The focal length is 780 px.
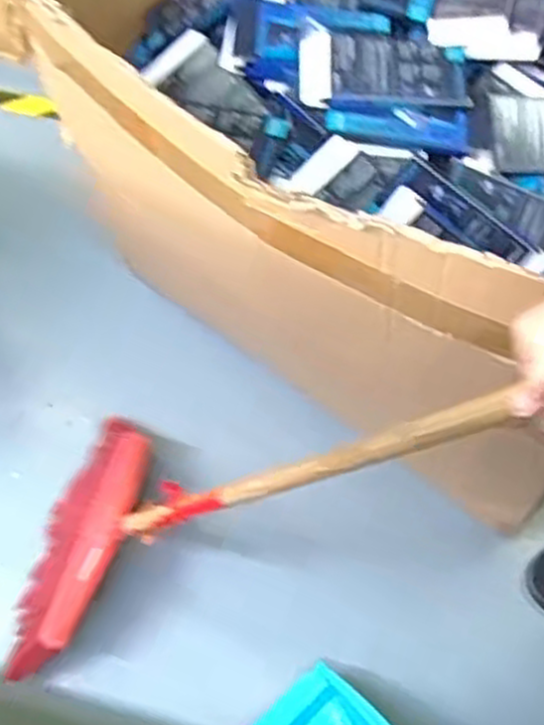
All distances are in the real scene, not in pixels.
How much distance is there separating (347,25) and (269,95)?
13.4 cm

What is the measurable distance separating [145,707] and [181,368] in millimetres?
478

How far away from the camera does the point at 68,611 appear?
3.461 ft

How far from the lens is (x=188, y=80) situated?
978 millimetres

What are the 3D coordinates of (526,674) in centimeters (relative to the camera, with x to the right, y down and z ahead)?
(35.2, 42.8, 107.5)

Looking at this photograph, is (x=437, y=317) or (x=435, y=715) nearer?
(x=437, y=317)

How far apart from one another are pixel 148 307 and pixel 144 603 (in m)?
0.450

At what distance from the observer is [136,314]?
1.287m

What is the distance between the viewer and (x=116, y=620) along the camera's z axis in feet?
3.732

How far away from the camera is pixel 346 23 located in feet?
3.161

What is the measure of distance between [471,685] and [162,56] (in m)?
0.942

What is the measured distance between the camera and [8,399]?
130.2 centimetres

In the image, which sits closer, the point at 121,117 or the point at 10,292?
the point at 121,117

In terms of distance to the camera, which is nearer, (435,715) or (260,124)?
(260,124)

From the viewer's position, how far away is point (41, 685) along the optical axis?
3.568 ft

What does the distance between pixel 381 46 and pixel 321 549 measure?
28.31 inches

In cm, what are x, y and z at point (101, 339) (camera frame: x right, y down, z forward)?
(-27.2, -4.0, 129.2)

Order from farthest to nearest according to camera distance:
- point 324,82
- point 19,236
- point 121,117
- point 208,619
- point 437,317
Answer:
point 19,236 → point 208,619 → point 324,82 → point 121,117 → point 437,317

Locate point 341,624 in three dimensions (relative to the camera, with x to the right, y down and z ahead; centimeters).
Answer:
(10.3, 37.5, 114.7)

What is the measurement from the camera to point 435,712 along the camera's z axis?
1.037 meters

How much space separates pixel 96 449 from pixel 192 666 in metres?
0.335

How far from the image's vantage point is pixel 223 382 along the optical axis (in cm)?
125.6

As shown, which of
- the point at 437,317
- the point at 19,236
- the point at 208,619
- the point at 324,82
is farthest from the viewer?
the point at 19,236
